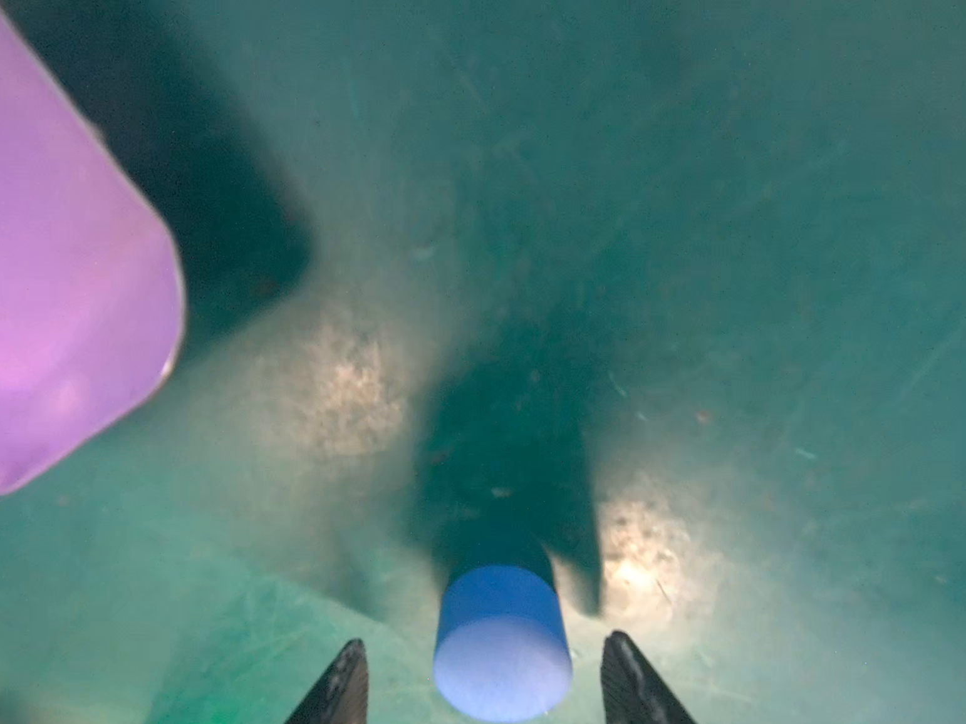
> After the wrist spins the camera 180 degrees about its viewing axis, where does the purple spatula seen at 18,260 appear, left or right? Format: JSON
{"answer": "right"}
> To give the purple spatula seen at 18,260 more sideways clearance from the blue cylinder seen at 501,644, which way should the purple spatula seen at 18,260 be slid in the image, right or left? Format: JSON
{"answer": "left"}
